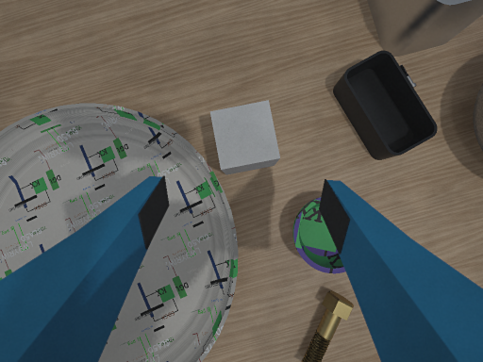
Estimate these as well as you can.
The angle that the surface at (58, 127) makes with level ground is 41°.
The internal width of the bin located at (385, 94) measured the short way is 4 centimetres.
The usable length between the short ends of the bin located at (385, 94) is 7 centimetres.
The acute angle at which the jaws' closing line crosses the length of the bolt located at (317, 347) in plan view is 65°.
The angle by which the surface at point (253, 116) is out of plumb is 90°.
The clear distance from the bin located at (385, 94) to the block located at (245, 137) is 6 centimetres.
